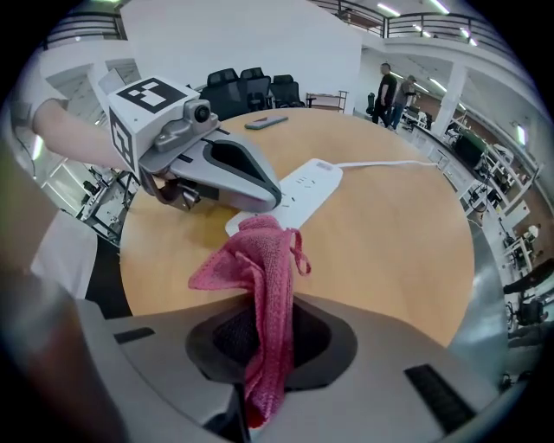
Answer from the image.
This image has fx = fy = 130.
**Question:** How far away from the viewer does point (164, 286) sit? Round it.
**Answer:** About 5 inches

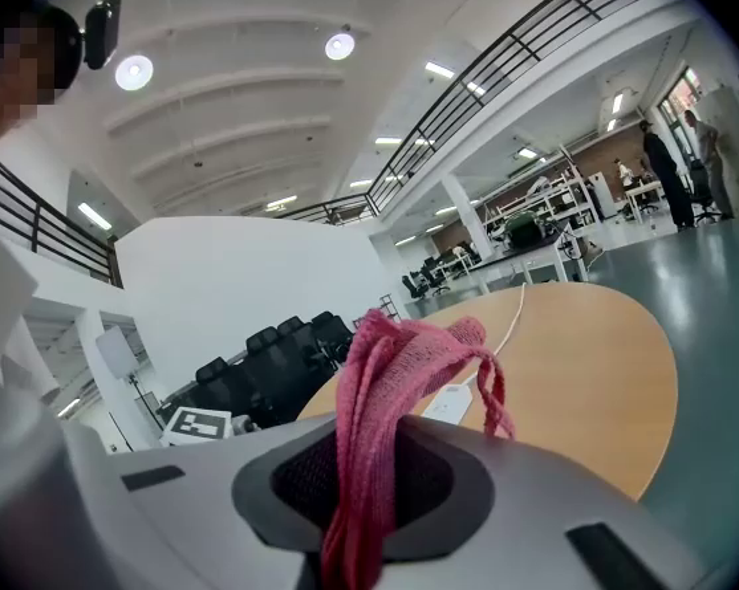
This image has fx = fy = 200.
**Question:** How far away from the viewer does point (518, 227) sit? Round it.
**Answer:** About 55 inches

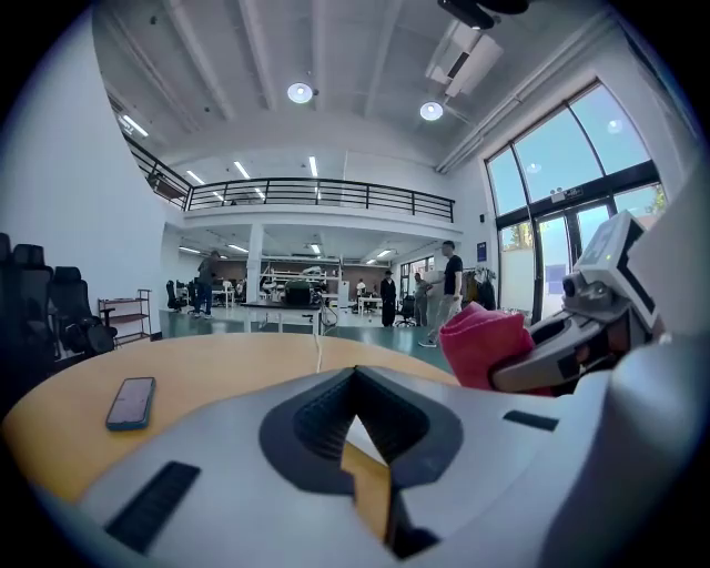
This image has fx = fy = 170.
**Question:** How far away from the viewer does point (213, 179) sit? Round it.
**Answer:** About 188 inches

